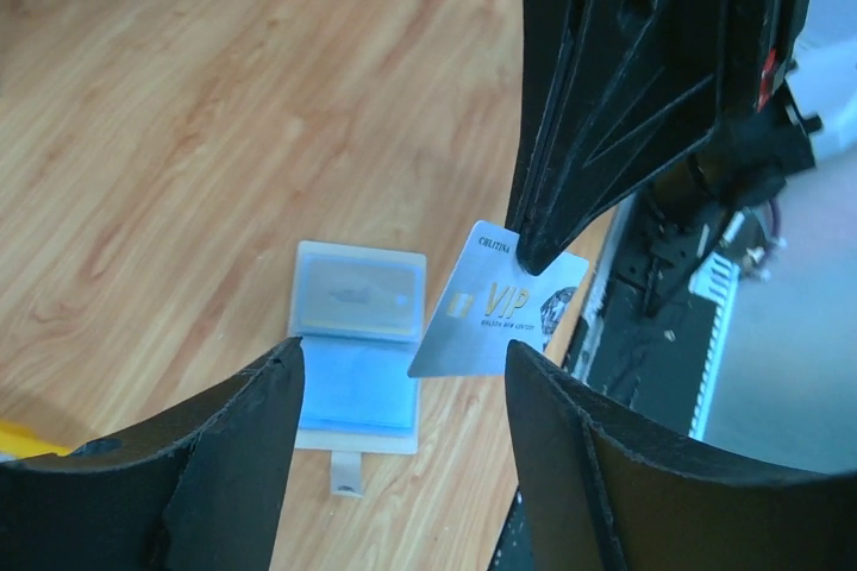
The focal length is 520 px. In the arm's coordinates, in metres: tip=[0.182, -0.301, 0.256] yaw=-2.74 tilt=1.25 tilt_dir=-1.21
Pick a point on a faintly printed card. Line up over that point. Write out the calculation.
Faintly printed card: pixel (501, 303)
Spot straight below the gripper: (358, 429)
Gap right in the image ≈ 0.036 m
Gap up in the image ≈ 0.023 m
Image right, in the arm's axes = (cos(yaw), sin(yaw)) = (cos(-2.74), sin(-2.74)) = (-0.920, -0.391)
Image up, in the arm's axes = (-sin(yaw), cos(yaw)) = (0.391, -0.920)
Move = gap right * image right + gap up * image up = 0.036 * (-0.920, -0.391) + 0.023 * (0.391, -0.920) = (-0.024, -0.035) m
Goal = tip + move = (0.182, -0.301) + (-0.024, -0.035) = (0.158, -0.336) m
Distance to move = sqrt((-0.024)^2 + (-0.035)^2) = 0.042 m
Lined up already (within 0.02 m)? 0.042 >= 0.02, so no
